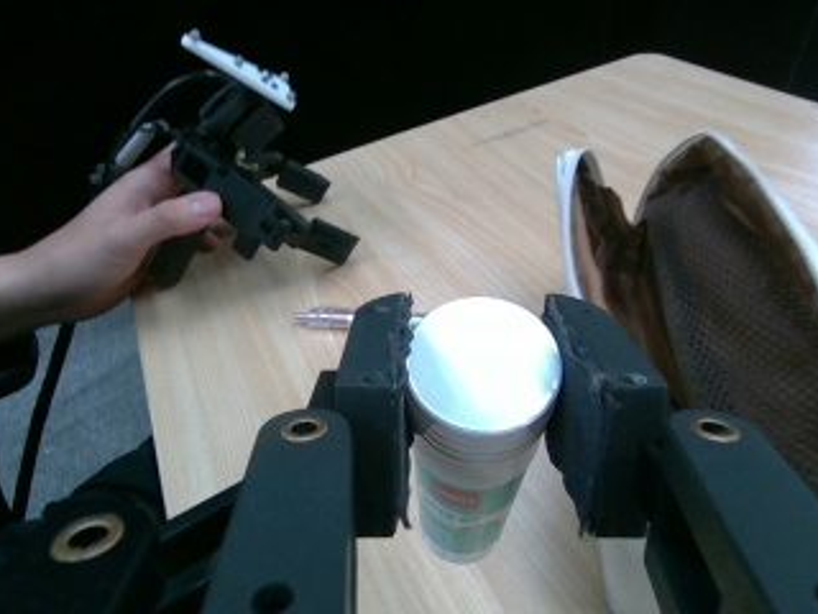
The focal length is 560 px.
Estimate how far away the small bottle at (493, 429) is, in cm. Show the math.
Physical size: about 2.0 cm
Edges: (415, 429), (543, 429)
Size in pixels = 543 - 415 = 128 px
Depth = focal length * physical size / size in pixels = 560 * 2.0 / 128 = 8.8 cm
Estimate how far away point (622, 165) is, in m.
0.458
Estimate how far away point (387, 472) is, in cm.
7.8
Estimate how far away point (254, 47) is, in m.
0.876
